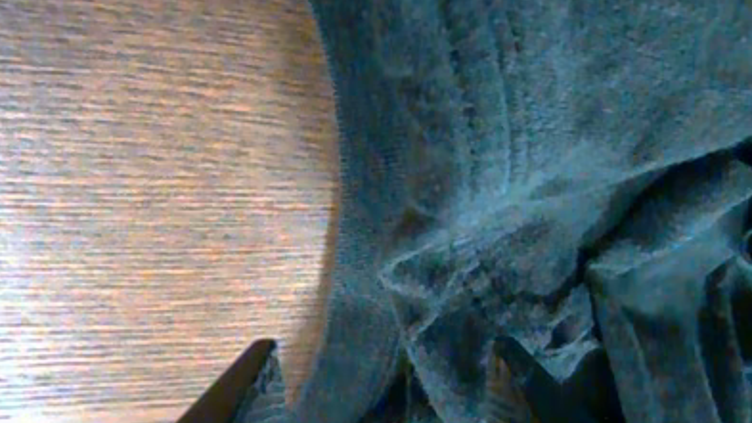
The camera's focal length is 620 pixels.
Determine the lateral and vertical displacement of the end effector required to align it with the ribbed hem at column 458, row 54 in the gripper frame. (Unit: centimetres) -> 1.2 right, then 4.1 up
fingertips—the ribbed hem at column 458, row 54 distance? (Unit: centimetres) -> 5.2
